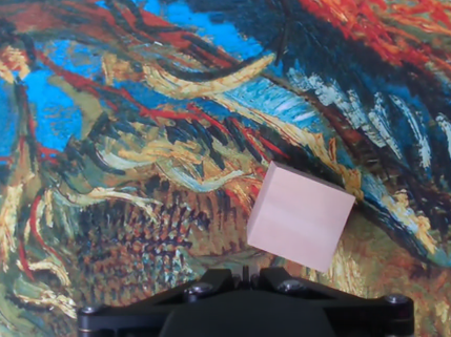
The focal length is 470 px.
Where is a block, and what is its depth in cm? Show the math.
Pixel: (304, 205)
Opposite edges: (284, 257), (314, 177)
Size in pixels = sqrt((314 - 284)^2 + (257 - 177)^2) = 85 px
Real size ≈ 5.9 cm
Distance from the camera = focal length * real size / size in pixels = 470 * 5.9 / 85 = 32.6 cm
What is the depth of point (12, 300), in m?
0.383
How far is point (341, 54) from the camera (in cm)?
37.8
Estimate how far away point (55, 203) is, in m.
0.379
